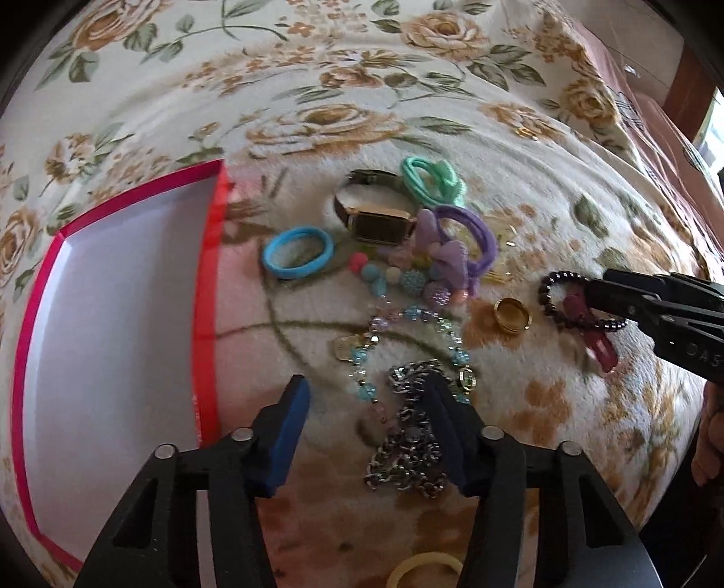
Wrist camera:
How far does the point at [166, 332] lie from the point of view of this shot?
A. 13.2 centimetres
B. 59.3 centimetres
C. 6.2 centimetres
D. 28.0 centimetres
A.
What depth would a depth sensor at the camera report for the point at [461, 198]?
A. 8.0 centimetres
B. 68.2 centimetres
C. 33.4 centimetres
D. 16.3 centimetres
D.
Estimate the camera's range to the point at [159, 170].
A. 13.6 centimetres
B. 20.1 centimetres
B.
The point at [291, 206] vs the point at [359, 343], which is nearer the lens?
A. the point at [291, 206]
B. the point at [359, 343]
B.
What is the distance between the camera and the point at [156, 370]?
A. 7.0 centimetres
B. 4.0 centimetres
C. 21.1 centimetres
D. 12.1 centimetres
D.
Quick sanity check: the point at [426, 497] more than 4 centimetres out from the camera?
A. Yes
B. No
A.
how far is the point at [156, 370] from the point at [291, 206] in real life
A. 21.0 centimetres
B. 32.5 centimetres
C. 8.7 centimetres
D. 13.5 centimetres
D.
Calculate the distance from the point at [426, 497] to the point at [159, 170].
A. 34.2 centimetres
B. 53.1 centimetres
A.
